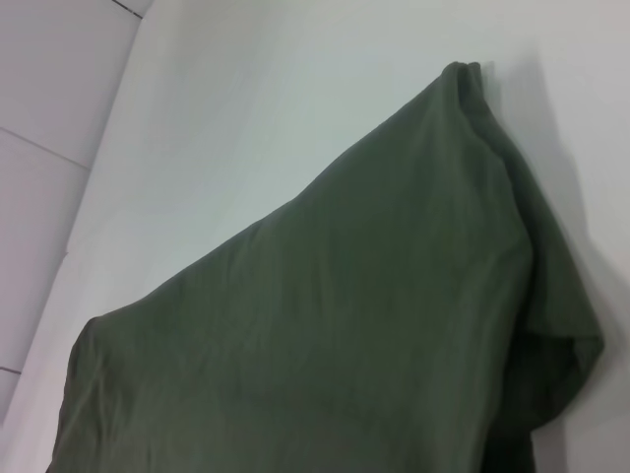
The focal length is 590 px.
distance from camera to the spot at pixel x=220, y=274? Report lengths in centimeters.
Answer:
around 45.6 centimeters
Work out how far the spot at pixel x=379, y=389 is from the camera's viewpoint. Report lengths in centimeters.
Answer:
around 27.5 centimeters
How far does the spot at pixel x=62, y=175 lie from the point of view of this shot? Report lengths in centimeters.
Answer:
around 108.9 centimeters
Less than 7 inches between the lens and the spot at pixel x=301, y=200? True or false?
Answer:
false
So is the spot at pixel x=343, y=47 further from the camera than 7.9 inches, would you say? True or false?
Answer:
true
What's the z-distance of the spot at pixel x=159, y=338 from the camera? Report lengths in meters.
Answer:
around 0.499 meters
